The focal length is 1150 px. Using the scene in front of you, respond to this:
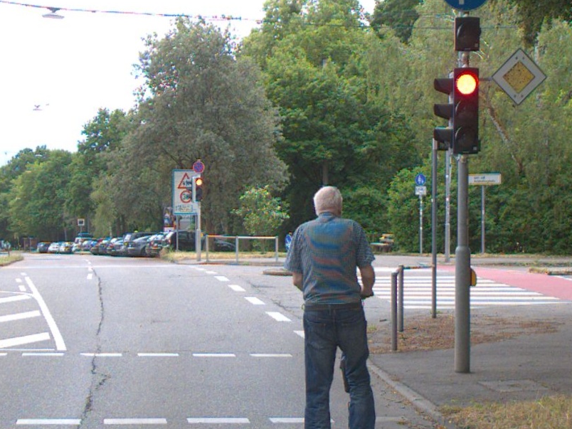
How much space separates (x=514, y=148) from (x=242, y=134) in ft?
42.6

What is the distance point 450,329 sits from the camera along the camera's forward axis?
17.6m

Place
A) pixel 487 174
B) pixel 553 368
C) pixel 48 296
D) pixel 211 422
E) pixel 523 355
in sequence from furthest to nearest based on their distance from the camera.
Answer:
pixel 487 174, pixel 48 296, pixel 523 355, pixel 553 368, pixel 211 422

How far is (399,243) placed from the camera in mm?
49292

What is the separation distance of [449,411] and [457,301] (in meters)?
14.4

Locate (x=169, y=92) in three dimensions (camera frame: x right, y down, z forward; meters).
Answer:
(-5.20, -5.22, 51.36)

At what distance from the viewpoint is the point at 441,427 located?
922cm

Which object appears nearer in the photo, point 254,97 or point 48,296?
point 48,296

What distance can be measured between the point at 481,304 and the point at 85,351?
35.8ft

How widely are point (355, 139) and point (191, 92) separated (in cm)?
1292

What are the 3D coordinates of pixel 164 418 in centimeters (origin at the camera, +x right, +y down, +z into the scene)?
(-102, 163, 959)

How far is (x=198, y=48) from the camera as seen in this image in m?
52.6

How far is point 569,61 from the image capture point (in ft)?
138

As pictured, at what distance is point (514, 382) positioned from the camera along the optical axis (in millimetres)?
11242

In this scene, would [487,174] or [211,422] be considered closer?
[211,422]

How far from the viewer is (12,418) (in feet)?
30.8

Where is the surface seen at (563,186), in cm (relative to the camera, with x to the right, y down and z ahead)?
(1022, -99, 4274)

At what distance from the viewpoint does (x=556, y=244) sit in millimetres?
43278

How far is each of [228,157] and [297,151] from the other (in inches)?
414

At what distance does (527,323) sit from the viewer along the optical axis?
59.7ft

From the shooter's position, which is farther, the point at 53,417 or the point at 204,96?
the point at 204,96

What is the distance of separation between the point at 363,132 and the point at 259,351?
4784 cm

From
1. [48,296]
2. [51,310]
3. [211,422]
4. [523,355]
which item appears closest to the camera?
[211,422]
